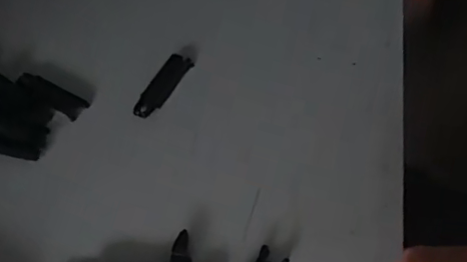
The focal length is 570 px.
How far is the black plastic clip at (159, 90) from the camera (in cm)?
42.8
